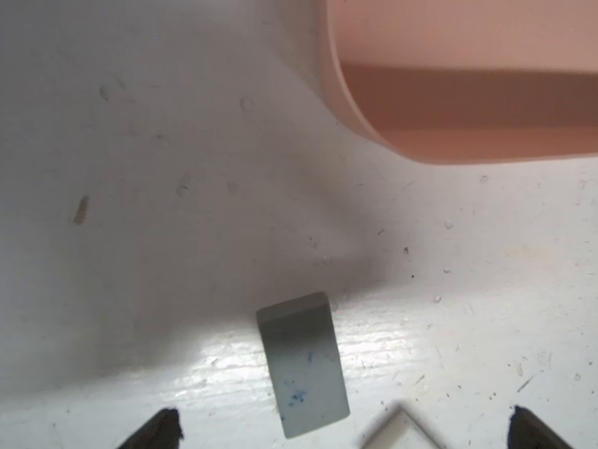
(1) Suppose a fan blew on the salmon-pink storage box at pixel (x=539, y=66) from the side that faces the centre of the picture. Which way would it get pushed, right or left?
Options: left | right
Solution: right
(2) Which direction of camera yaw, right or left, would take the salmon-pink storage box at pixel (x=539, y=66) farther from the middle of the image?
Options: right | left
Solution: left
